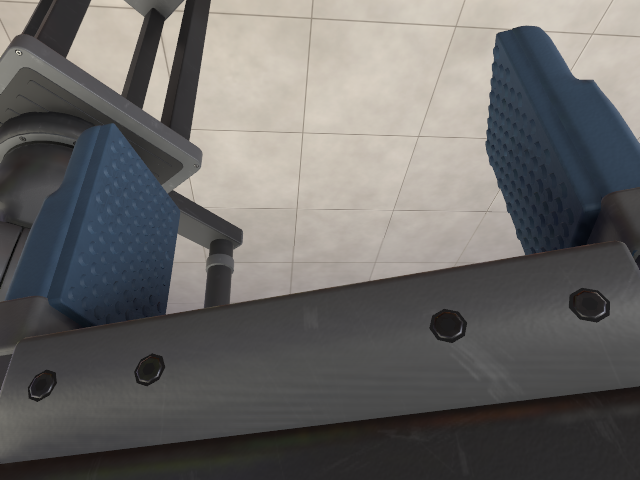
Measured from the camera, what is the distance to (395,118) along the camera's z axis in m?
1.620

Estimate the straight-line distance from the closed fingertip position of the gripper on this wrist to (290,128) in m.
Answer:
1.548

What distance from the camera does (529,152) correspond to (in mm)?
98

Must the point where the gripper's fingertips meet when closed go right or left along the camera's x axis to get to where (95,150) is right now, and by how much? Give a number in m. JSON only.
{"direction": "left", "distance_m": 0.052}

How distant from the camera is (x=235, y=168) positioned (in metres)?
1.775

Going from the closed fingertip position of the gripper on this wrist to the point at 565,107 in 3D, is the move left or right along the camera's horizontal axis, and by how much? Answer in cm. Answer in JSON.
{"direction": "right", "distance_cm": 4.8}

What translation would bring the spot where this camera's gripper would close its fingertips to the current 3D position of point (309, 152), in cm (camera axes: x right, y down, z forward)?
(-3.6, -29.4, 160.0)

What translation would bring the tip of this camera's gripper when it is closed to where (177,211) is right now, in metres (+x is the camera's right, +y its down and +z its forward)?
(-0.042, 0.019, 0.018)

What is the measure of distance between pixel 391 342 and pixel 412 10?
4.687ft

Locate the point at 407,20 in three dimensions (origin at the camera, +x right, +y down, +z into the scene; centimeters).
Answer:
(24.8, -62.2, 133.2)

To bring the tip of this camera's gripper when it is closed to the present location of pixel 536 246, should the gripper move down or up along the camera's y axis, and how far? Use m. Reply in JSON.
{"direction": "down", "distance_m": 0.030}

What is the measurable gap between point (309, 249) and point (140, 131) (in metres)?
1.805

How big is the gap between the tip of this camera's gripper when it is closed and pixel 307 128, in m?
1.550

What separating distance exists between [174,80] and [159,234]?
47.6 centimetres

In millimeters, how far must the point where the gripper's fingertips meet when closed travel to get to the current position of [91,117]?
377

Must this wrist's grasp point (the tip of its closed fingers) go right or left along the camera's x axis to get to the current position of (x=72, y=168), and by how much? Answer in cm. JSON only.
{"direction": "left", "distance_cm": 5.6}

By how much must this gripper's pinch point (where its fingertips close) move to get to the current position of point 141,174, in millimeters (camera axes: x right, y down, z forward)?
(-47, 10, 1)

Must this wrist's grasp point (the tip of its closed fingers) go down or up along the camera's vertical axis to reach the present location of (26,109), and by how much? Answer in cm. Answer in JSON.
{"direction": "up", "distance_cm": 8.9}

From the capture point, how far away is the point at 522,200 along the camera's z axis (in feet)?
0.349

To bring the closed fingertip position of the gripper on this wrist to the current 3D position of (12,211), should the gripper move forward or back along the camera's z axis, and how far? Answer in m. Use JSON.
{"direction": "forward", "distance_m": 0.265}
